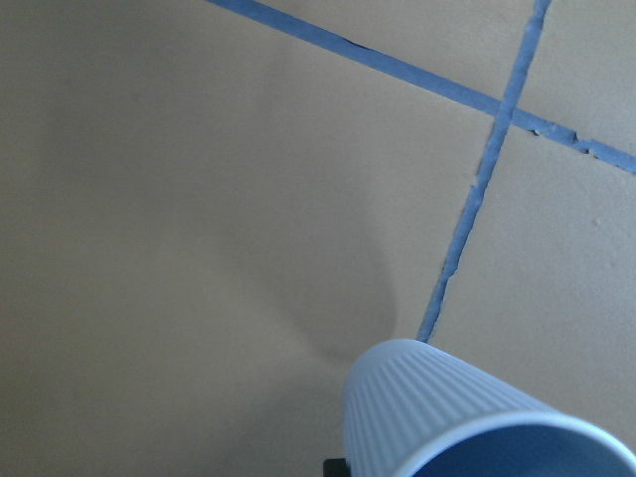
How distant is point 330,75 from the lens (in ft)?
0.845

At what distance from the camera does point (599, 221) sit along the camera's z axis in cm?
28.5

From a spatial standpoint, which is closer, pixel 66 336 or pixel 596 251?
pixel 66 336

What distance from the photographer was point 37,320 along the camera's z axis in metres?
0.245

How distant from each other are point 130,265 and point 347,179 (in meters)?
0.128

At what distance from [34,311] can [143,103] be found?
125 mm

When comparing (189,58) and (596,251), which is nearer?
(189,58)

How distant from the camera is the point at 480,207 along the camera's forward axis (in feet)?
0.899

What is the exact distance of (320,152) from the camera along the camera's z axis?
0.851ft

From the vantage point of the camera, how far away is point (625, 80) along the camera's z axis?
0.281 m

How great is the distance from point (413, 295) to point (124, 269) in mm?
163

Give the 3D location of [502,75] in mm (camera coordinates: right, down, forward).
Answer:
(108, -97, 270)

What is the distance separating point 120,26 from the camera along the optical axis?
0.794 ft

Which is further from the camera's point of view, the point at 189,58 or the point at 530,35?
the point at 530,35

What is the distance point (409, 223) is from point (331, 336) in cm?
8.0

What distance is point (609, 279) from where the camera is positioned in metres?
0.288

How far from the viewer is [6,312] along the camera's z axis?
243 mm

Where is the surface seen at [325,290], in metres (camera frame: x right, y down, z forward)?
(0.004, 0.028, 0.265)

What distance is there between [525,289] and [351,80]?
162 millimetres

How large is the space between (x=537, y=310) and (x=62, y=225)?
277mm

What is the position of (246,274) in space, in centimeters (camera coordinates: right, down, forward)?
(-4.0, 1.9, 25.9)
